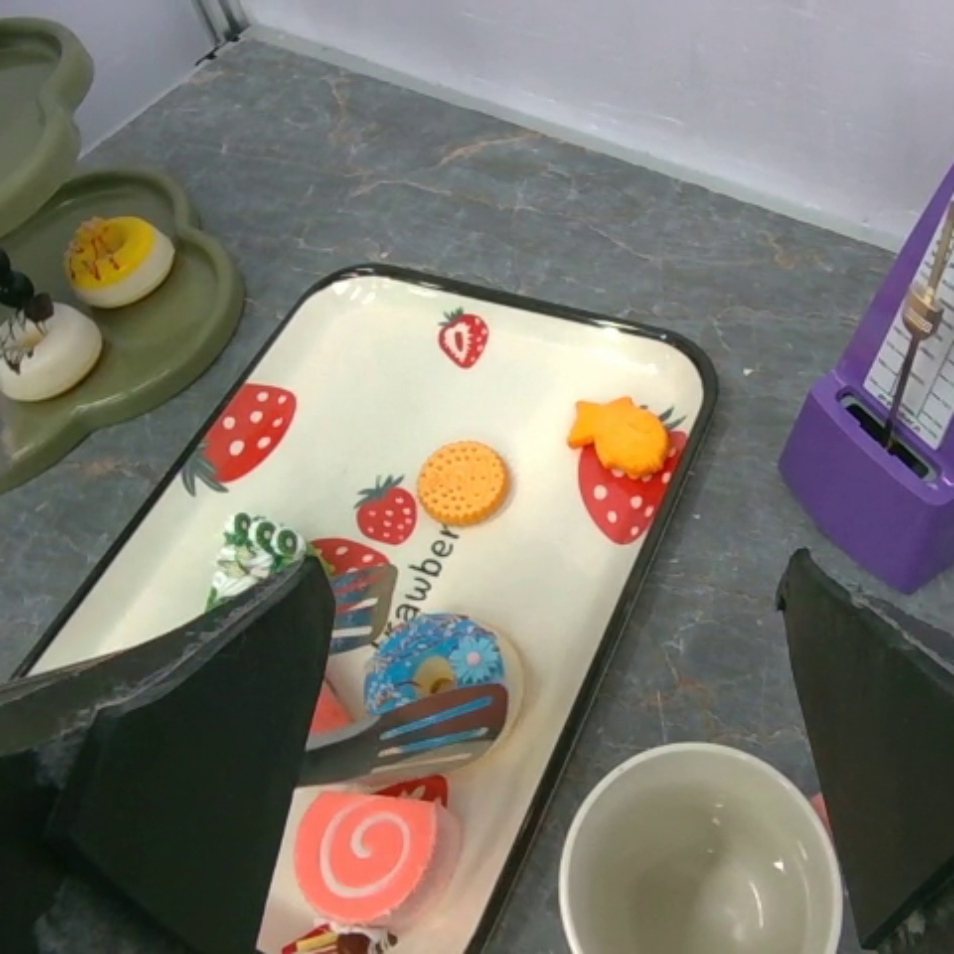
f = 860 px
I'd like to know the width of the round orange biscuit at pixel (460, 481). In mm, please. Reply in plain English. Edge to edge, the round orange biscuit at pixel (460, 481) spans 48 mm.
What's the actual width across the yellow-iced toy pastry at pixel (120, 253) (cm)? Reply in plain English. To grasp the yellow-iced toy pastry at pixel (120, 253), the gripper must open about 6.6 cm.
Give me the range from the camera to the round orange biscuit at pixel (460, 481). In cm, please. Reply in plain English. From the lens, the round orange biscuit at pixel (460, 481) is about 44.6 cm away.
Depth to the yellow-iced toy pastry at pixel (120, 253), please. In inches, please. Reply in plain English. The depth of the yellow-iced toy pastry at pixel (120, 253) is 21.7 in.
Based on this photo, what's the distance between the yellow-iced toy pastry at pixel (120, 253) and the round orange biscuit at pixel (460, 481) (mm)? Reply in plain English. A straight line from the yellow-iced toy pastry at pixel (120, 253) to the round orange biscuit at pixel (460, 481) would be 294 mm long.
